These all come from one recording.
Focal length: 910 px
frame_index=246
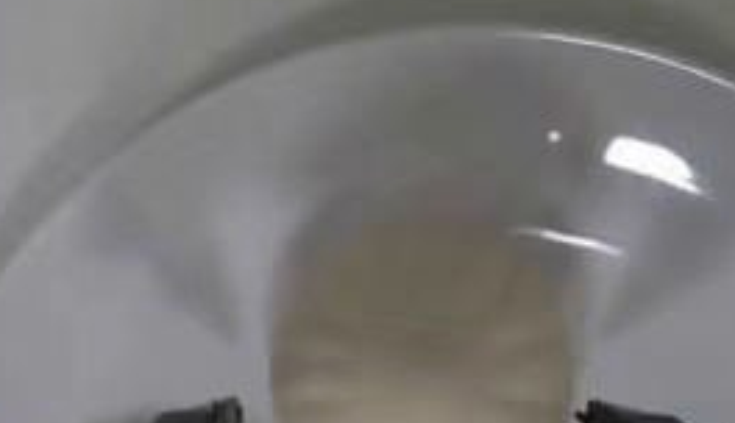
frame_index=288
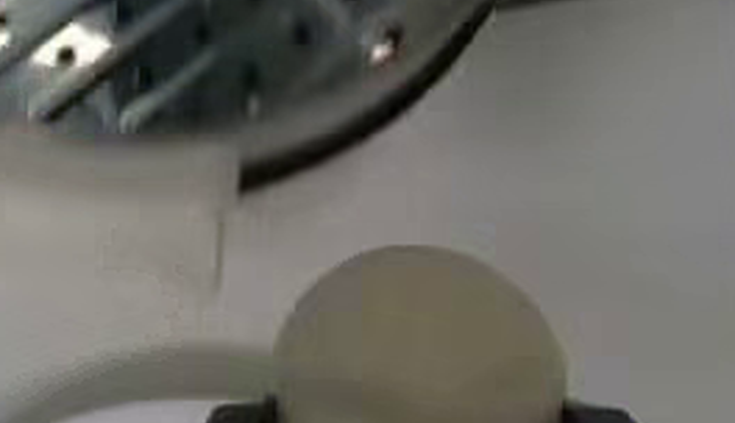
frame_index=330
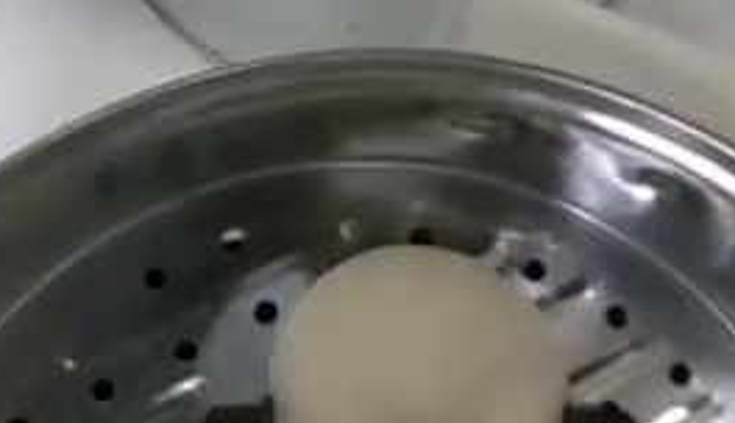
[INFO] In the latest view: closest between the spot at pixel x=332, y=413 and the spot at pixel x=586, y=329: spot at pixel x=332, y=413
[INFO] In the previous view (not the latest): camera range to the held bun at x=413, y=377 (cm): 22
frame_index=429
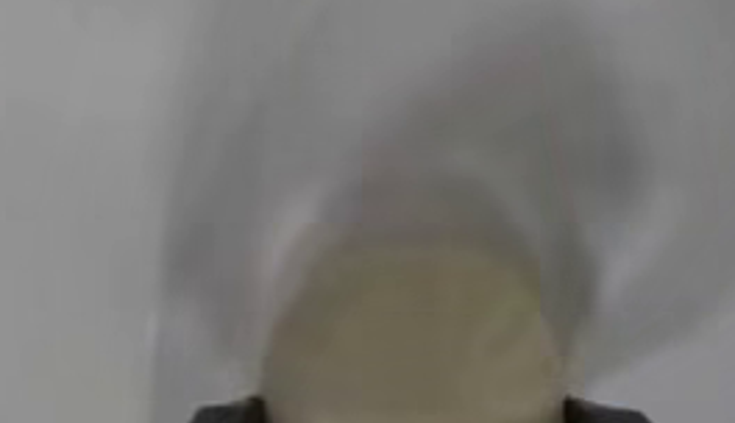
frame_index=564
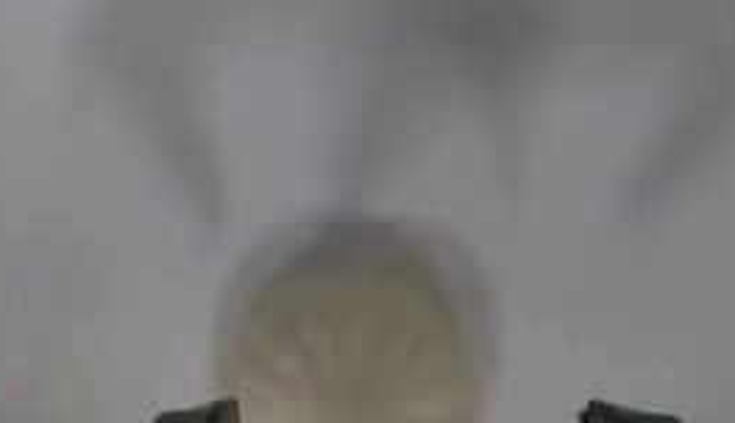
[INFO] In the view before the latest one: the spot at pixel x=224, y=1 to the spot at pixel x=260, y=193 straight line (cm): 6
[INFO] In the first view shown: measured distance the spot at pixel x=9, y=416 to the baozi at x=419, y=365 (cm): 11
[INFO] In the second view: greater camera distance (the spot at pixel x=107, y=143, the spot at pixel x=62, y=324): spot at pixel x=62, y=324
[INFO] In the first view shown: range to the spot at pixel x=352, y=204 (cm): 25
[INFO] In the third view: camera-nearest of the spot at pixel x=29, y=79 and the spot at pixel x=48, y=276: spot at pixel x=48, y=276
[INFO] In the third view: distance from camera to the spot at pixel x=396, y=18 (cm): 44
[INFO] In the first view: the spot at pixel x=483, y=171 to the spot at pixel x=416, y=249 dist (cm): 3
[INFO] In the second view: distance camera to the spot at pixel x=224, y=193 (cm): 25
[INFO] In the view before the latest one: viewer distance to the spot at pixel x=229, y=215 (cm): 23
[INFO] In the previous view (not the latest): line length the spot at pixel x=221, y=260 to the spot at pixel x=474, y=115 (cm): 7
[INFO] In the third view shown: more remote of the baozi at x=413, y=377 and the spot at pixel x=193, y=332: spot at pixel x=193, y=332
